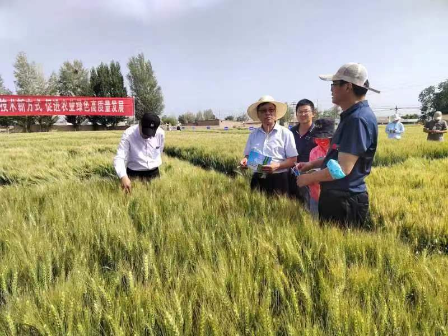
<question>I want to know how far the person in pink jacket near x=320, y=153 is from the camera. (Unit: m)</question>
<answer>The range from the camera to the person in pink jacket near x=320, y=153 is 2.36 m.</answer>
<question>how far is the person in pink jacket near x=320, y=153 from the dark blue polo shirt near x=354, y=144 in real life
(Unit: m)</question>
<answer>The distance of the dark blue polo shirt near x=354, y=144 from the person in pink jacket near x=320, y=153 is about 0.99 m.</answer>
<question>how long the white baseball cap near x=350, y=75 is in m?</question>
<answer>The longest measurement of the white baseball cap near x=350, y=75 is around 0.32 m.</answer>
